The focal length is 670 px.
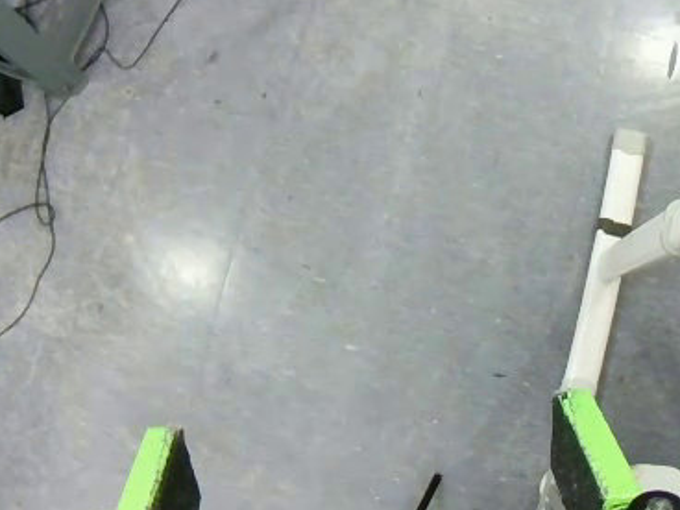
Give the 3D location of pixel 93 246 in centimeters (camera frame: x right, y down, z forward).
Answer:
(-50.9, -1.3, 131.8)

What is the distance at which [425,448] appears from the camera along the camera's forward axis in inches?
45.43

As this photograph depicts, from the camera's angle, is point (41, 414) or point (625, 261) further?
point (41, 414)

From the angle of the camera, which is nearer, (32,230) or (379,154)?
(379,154)

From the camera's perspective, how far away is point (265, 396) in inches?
47.92

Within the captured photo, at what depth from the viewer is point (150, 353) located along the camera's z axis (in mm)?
1268

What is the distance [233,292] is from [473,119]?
1.819 feet

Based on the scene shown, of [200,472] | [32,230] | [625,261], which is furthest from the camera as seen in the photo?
[32,230]

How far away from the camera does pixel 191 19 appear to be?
1.34 metres

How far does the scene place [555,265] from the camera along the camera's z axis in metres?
1.15

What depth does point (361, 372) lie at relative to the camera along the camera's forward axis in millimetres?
1190

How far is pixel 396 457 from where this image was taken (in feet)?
3.81

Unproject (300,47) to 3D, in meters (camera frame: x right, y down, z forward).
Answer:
(-0.082, -0.412, 1.286)

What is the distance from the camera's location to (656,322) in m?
1.10

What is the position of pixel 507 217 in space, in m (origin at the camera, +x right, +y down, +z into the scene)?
(0.300, -0.067, 1.173)

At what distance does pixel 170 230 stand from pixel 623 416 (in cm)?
92.1

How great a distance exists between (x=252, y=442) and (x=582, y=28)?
1013 millimetres

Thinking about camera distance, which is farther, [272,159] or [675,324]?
[272,159]

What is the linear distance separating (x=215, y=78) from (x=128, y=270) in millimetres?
424

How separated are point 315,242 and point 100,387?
0.53m

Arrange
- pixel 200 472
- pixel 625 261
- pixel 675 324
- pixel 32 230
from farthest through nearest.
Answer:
pixel 32 230 > pixel 200 472 > pixel 675 324 > pixel 625 261

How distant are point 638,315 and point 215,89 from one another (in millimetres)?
923

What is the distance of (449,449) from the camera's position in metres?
1.15
